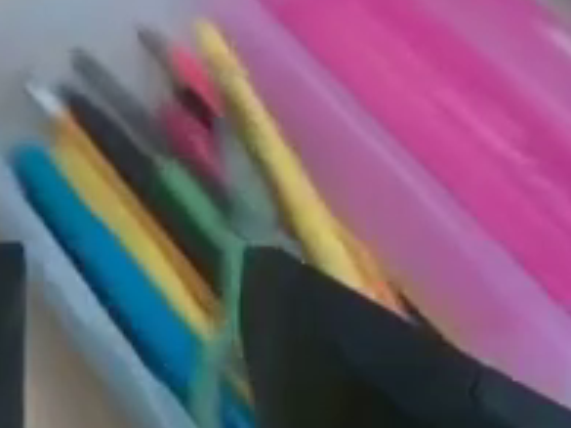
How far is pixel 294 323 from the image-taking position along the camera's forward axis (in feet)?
0.301

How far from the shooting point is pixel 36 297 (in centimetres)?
29.7

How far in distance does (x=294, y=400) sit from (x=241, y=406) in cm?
20.1

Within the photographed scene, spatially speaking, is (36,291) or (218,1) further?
(218,1)

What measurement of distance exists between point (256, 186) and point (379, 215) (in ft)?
0.147

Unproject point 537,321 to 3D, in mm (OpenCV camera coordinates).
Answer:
(75, 32, 329)

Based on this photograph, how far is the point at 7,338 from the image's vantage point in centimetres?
8.2

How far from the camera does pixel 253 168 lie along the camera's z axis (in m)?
0.338

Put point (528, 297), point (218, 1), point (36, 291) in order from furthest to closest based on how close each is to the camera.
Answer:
point (218, 1) → point (528, 297) → point (36, 291)

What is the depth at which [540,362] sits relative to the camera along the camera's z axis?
1.078 feet

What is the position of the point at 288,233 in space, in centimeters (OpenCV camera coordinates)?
(-0.1, 0.6, 32.9)

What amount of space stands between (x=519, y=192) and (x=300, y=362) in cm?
34.0

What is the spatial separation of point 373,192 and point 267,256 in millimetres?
243

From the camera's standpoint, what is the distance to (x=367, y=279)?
33.3 cm

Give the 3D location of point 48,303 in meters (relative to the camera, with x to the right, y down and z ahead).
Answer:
(-0.075, 0.029, 0.298)

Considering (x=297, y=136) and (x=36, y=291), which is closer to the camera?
(x=36, y=291)

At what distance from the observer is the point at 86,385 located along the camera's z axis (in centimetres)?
28.9

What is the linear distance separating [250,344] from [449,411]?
1.40 inches

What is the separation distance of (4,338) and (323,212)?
0.865 ft

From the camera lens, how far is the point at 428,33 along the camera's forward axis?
0.458 metres

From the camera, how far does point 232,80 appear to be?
14.08 inches

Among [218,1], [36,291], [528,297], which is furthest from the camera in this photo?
[218,1]
